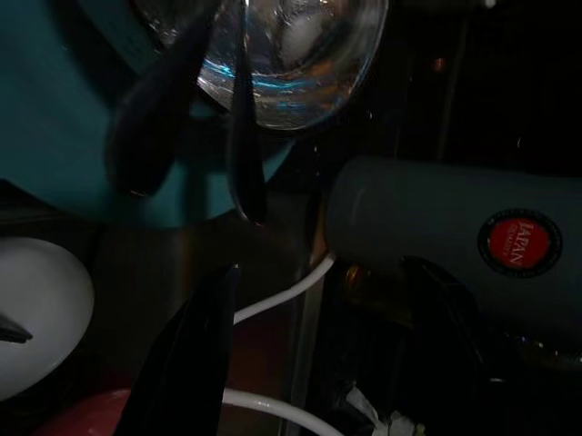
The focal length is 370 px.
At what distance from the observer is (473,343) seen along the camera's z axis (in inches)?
2.91

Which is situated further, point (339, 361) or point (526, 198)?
point (339, 361)

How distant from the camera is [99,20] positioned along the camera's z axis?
0.467ft

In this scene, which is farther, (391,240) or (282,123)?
(391,240)

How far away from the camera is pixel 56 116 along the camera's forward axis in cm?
13.8

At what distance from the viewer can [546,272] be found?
22.5 centimetres

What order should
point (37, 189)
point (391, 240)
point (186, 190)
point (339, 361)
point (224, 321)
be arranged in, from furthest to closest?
point (339, 361), point (391, 240), point (186, 190), point (37, 189), point (224, 321)

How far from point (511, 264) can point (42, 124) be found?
261 millimetres

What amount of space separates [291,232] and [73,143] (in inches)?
8.80

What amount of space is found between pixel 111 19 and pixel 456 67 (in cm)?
36.3

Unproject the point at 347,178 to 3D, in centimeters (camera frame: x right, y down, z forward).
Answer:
(5.2, -2.7, 32.1)

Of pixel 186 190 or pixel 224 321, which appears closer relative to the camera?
pixel 224 321

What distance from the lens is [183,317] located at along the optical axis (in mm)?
82

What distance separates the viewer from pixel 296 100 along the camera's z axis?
0.18m

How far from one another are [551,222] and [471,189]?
0.183ft

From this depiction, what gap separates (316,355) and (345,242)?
0.506 feet

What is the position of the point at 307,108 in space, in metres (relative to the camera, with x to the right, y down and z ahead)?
(0.010, -0.049, 0.183)

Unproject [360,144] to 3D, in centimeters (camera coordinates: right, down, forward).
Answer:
(7.2, -6.4, 36.9)

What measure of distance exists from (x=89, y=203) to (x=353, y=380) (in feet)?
1.33

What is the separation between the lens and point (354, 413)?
450 mm

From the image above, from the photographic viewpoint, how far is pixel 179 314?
0.276 feet

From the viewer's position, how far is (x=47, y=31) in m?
0.13

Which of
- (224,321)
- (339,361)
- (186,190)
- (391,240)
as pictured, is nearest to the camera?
(224,321)
